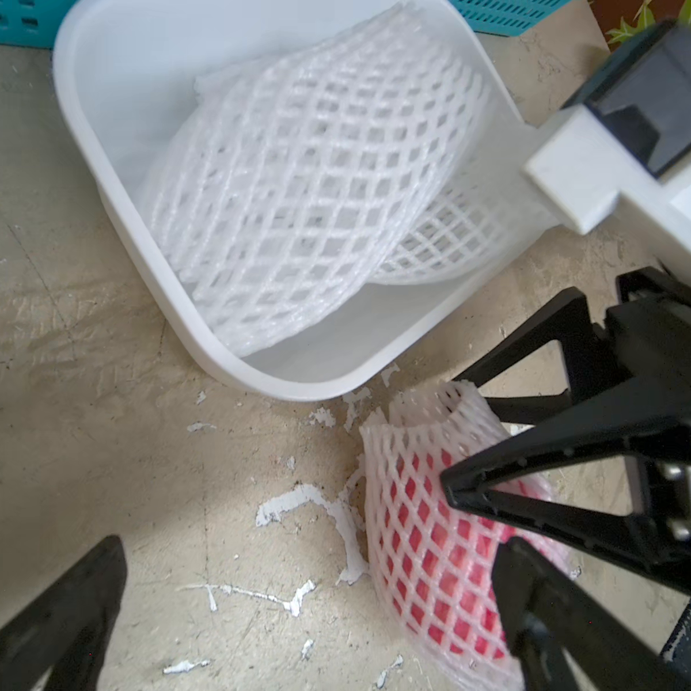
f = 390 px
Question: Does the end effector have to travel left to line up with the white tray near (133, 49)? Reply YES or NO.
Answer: YES.

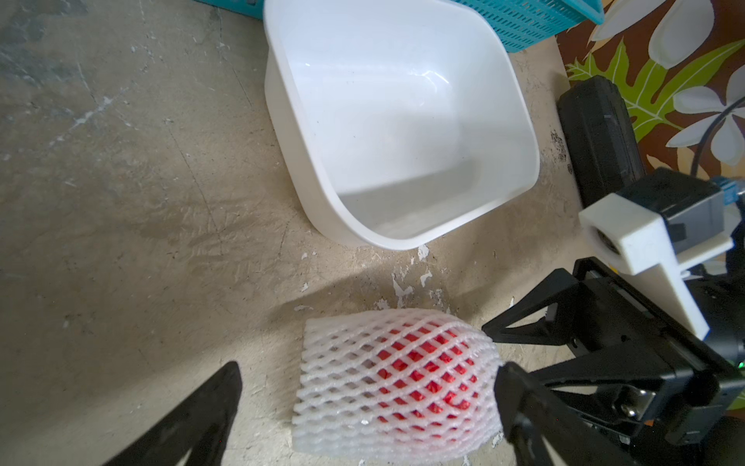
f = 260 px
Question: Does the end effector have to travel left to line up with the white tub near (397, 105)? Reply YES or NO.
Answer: NO.

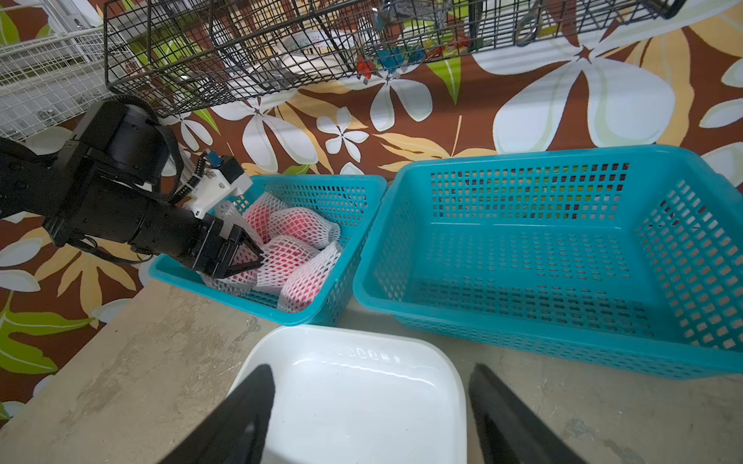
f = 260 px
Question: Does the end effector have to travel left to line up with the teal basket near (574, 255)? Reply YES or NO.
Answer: NO.

